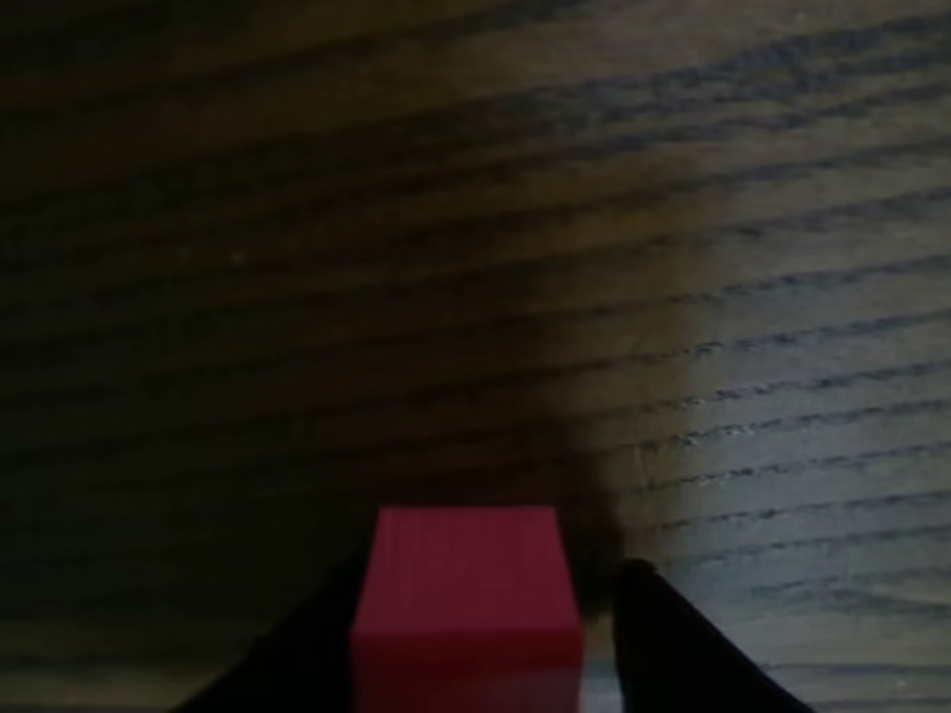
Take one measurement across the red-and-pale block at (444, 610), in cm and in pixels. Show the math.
True size ≈ 2.6 cm
Edge pixels: (357, 610), (575, 610)
Size in pixels = 575 - 357 = 218 px
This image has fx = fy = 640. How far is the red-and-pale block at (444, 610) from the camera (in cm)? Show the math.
Depth = focal length * true size / size in pixels = 640 * 2.6 / 218 = 7.6 cm
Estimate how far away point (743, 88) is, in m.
0.08
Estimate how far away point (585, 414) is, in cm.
9.4
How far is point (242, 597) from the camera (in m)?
0.10
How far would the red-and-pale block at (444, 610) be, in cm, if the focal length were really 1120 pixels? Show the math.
Depth = focal length * true size / size in pixels = 1120 * 2.6 / 218 = 13.4 cm
